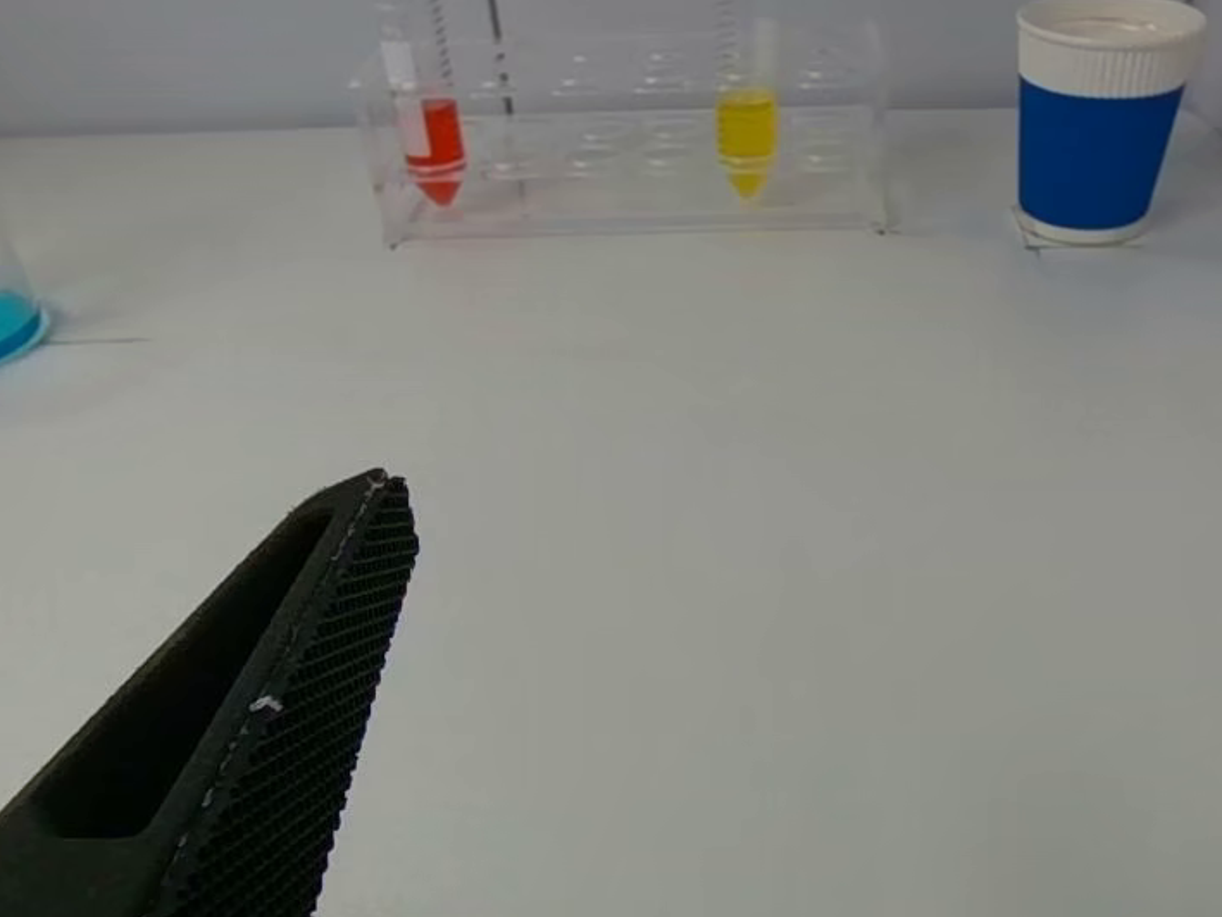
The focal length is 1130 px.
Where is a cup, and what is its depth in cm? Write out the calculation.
Pixel: (1103, 42)
Edge pixels: (1019, 118), (1174, 118)
Apparent span = 1174 - 1019 = 155 px
True span ~ 6.3 cm
Depth = focal length * true span / apparent span = 1130 * 6.3 / 155 = 45.9 cm
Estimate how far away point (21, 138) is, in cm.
67.0
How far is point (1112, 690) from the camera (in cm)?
29.0
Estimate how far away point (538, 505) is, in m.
0.363
